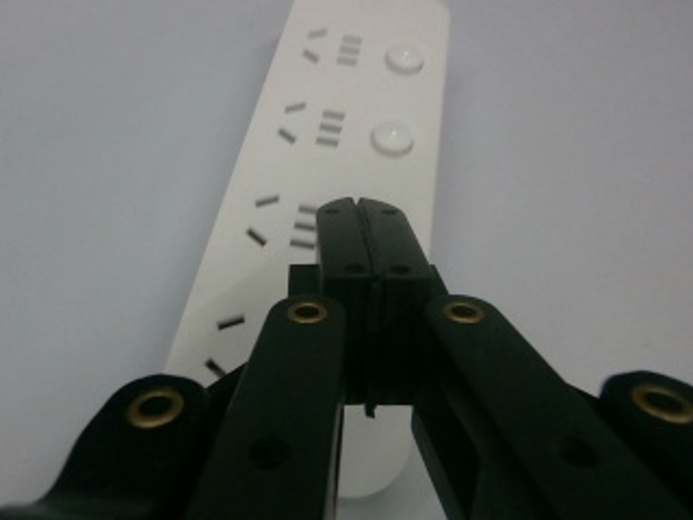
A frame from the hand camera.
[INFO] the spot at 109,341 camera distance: 15.5 centimetres.
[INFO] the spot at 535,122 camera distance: 22.8 centimetres.
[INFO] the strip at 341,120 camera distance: 17.6 centimetres.
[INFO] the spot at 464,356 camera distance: 6.8 centimetres.
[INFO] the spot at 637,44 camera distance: 26.5 centimetres.
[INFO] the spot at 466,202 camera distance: 20.1 centimetres.
